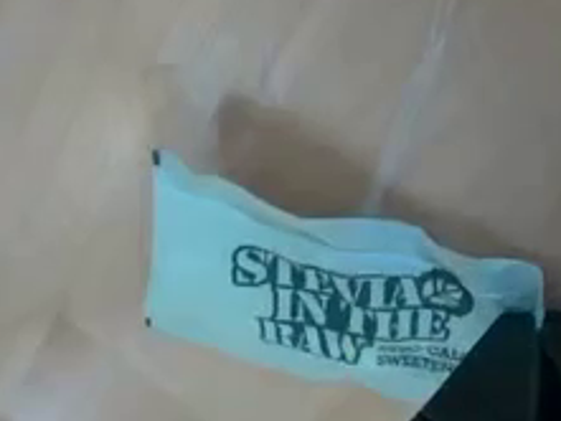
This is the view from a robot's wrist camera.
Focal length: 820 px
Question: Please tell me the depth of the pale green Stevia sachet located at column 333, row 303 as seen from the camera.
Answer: about 0.119 m

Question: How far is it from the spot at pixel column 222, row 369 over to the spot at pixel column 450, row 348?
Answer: about 0.047 m

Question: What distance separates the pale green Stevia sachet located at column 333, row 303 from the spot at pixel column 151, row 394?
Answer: about 0.059 m

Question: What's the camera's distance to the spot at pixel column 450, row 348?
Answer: about 0.114 m

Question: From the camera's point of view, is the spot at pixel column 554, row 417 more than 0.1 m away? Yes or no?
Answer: no

